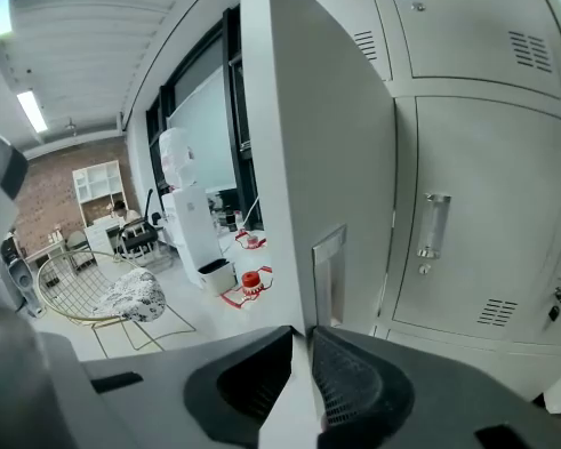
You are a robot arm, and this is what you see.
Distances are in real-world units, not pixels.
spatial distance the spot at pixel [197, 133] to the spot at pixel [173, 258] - 167.0cm
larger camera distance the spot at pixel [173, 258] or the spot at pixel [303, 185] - the spot at pixel [173, 258]
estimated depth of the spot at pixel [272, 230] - 9.1cm
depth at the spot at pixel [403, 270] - 25.8cm
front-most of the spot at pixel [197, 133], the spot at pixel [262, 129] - the spot at pixel [262, 129]
